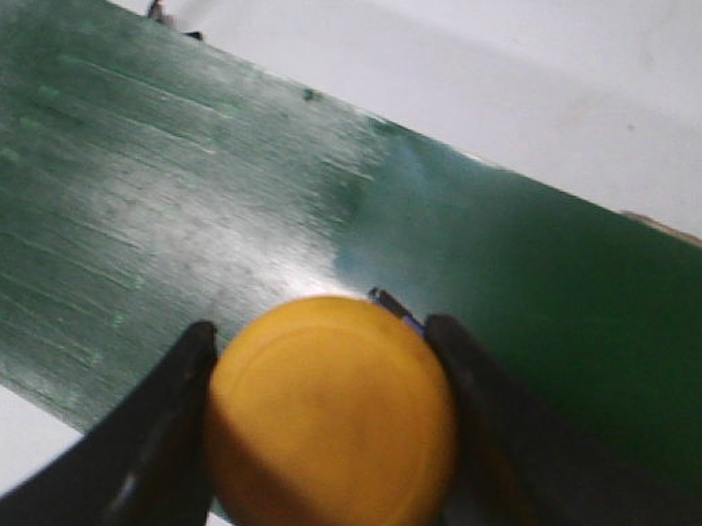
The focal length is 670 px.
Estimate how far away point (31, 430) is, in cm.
31.3
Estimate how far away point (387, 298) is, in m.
0.228
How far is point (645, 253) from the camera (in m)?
0.219
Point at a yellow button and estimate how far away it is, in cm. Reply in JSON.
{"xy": [331, 408], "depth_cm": 9.3}
